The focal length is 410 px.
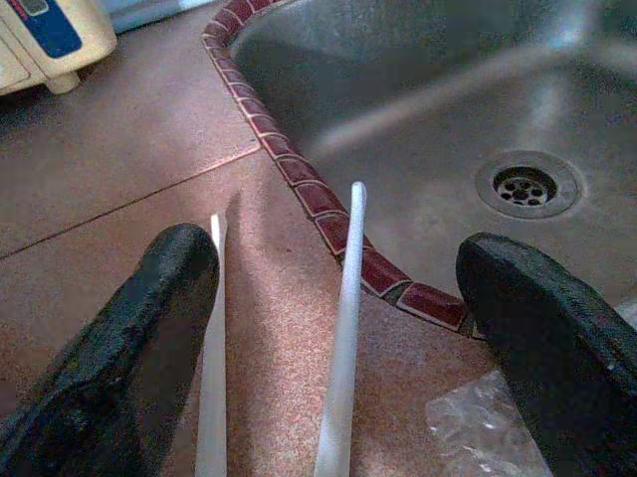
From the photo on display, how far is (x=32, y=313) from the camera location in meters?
0.140

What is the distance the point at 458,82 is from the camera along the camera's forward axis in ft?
1.299

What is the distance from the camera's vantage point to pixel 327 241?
13.2 cm

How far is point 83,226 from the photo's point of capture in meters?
0.164

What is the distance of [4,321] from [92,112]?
132 mm

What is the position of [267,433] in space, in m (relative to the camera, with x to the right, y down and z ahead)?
(-0.014, 0.047, 0.099)

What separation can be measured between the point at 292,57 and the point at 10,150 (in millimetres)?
204

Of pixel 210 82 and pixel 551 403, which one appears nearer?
pixel 551 403

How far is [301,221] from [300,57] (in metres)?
0.231

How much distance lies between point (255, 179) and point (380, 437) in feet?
0.350

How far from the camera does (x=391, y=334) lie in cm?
10.5

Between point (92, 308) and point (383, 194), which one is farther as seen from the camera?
point (383, 194)

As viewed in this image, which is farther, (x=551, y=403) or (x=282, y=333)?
(x=282, y=333)

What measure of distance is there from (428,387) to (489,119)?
0.350m

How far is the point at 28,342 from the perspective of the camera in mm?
132

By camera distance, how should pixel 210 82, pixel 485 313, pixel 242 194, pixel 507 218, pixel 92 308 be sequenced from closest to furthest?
1. pixel 485 313
2. pixel 92 308
3. pixel 242 194
4. pixel 210 82
5. pixel 507 218

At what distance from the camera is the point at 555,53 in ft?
1.321

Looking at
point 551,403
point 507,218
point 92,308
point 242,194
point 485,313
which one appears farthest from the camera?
point 507,218

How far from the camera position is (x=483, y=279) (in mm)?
90

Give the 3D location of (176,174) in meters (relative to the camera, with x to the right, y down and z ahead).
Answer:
(-0.063, -0.029, 0.174)

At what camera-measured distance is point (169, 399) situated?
0.071 metres

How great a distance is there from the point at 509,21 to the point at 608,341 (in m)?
0.416

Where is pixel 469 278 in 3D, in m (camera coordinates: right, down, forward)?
(0.035, 0.009, 0.095)
